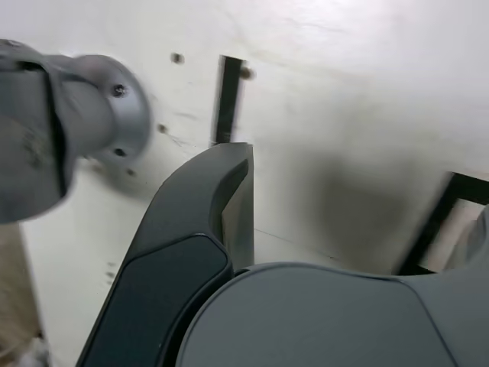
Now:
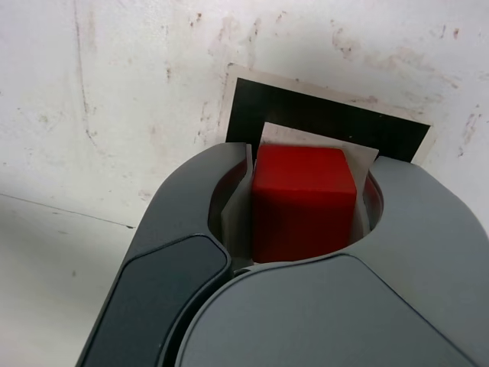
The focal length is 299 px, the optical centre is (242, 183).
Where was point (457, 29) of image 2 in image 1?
out of view
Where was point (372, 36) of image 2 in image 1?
out of view
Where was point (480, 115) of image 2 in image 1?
out of view
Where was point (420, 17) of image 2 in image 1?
out of view
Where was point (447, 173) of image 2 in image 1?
out of view
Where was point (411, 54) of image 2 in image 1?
out of view
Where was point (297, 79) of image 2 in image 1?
out of view
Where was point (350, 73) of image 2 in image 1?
out of view
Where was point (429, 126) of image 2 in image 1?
out of view
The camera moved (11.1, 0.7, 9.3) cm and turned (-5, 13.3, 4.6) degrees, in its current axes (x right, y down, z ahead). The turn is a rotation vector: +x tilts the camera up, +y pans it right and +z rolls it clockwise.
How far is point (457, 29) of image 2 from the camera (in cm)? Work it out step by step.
In image 1: out of view, so can't triangulate
Estimated depth: about 12.4 cm
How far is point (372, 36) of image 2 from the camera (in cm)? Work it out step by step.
In image 1: out of view, so can't triangulate
Estimated depth: about 12.9 cm
